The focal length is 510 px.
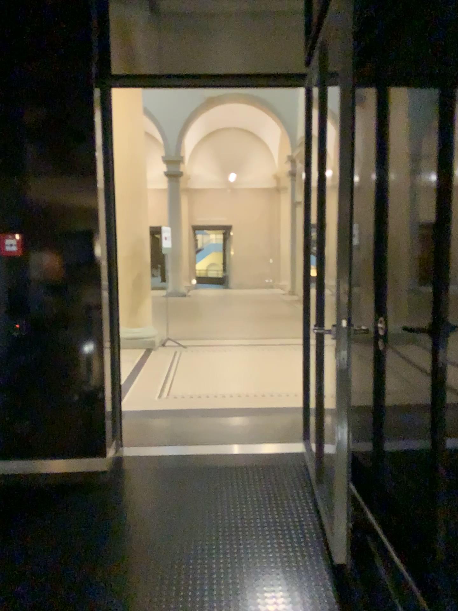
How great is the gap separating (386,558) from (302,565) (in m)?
0.38

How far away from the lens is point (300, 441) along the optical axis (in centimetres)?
354

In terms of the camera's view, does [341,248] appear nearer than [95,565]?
Yes

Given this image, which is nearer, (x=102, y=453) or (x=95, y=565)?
(x=95, y=565)

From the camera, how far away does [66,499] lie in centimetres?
290

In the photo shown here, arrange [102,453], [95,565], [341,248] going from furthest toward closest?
[102,453] → [95,565] → [341,248]

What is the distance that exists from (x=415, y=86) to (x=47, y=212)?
2.19 metres

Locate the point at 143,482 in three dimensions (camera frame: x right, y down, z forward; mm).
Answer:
(-525, 1133, 3127)

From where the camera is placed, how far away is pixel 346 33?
80.0 inches

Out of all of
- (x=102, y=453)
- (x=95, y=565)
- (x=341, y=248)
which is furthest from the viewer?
(x=102, y=453)

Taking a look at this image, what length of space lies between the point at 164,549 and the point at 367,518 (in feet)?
3.24

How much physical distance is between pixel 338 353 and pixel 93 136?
2.02 m

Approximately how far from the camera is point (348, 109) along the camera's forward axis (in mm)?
2086

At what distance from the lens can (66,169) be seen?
122 inches

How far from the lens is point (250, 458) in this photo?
343cm

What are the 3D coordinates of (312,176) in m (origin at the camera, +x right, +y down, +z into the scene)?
(0.51, -0.74, 3.06)

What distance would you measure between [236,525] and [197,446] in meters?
1.03

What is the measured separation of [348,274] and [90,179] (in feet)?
5.87

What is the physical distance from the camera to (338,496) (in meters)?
2.20

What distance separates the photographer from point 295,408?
452 centimetres

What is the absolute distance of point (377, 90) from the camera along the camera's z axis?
2133 mm

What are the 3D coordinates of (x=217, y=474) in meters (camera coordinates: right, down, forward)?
(-0.07, 1.12, 3.22)
